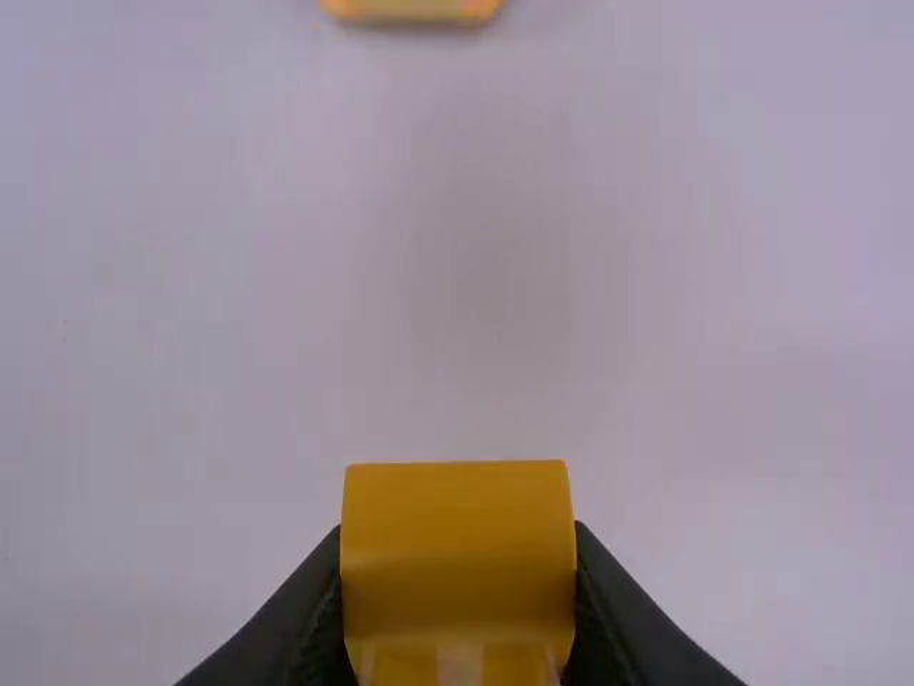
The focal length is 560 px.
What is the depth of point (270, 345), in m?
0.204
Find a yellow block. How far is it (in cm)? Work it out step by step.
Position in the image: (459, 549)
Edges: (342, 573), (574, 573)
Apparent span = 574 − 342 = 232 px
Physical span ≈ 3.3 cm
Depth = focal length × physical span / apparent span = 560 × 3.3 / 232 = 8.0 cm
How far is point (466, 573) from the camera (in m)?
0.077
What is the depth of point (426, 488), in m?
0.084
